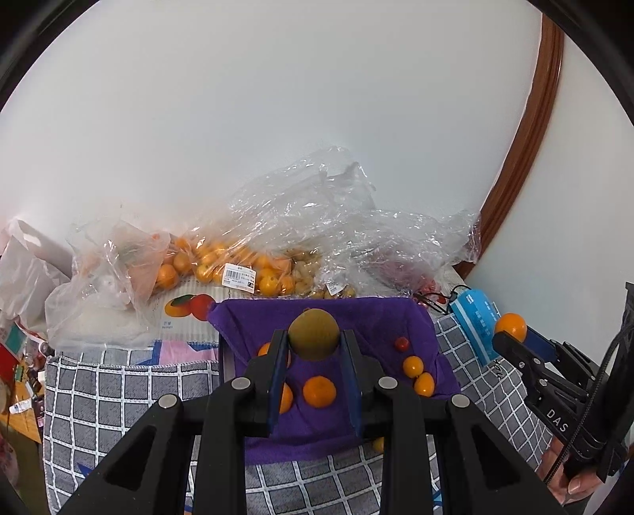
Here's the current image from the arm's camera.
Prompt: distance from pixel <484, 338> to pixel <340, 451> in mm?
Response: 340 mm

Prompt: Please tell me the depth of pixel <484, 338> as seen from the camera. [mm]
Response: 371 mm

Prompt: From where the camera is, is pixel <278, 371> the more distant one compared to pixel <422, 272>?
Response: no

Prompt: Is it pixel <340, 451> or pixel <191, 259> that's farther from the camera?
Response: pixel <191, 259>

